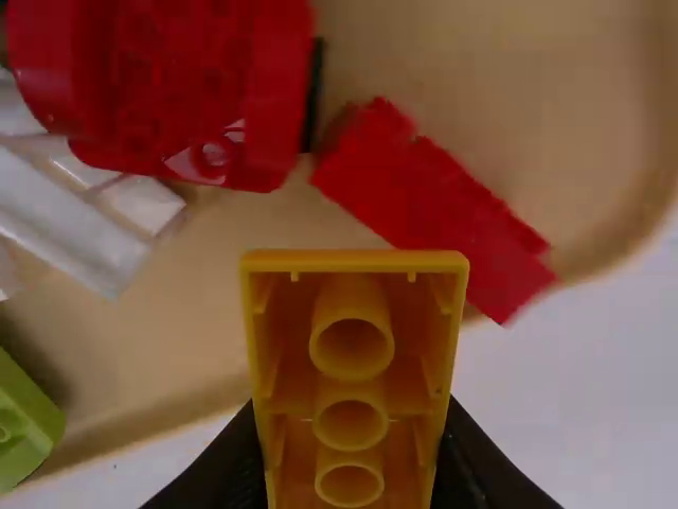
Operator: Which sits further from the lens, the green block @ <19, 420> or point <631, 424>?
Robot: point <631, 424>
Operator: What distance separates the red block @ <435, 208> from the camera? Roughly is fine.
Robot: 9 cm
Operator: Depth estimate for the yellow block @ <354, 350>, please. Roughly is fine.
Robot: 7 cm
Operator: Can you tell if point <66, 388> is more than 36 cm away from the camera? Return a boolean.
Robot: false
Operator: How distant is the yellow block @ <354, 350> from the green block @ <19, 420>? Roughly is fine.
Robot: 12 cm
Operator: Give me the depth of point <68, 302>. Roughly is fine.
Robot: 13 cm
Operator: Which one is more in the foreground, point <216, 366> or point <387, 95>?
Robot: point <387, 95>
Operator: Give me the range from the camera to point <222, 226>. Roughly is fine.
Robot: 12 cm
